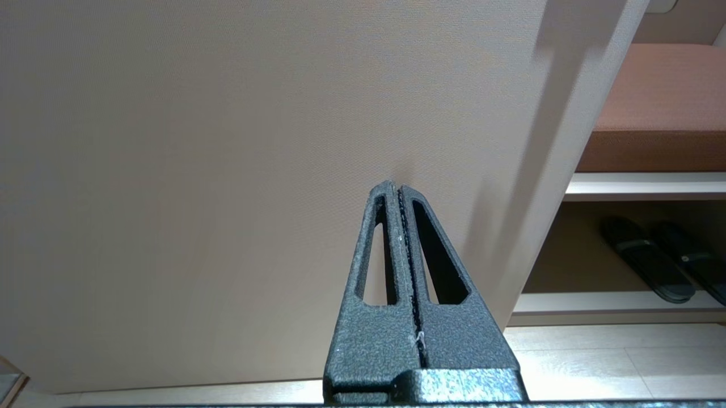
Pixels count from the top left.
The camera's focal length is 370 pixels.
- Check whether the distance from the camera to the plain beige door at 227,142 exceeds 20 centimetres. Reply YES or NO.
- YES
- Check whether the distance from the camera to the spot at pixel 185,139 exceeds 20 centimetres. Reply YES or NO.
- YES
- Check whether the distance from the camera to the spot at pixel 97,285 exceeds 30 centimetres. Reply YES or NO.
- YES
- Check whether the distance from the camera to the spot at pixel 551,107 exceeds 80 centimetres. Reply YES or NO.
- NO
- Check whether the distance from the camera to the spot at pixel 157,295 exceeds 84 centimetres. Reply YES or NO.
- NO
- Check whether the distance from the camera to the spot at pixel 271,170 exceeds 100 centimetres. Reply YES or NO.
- NO
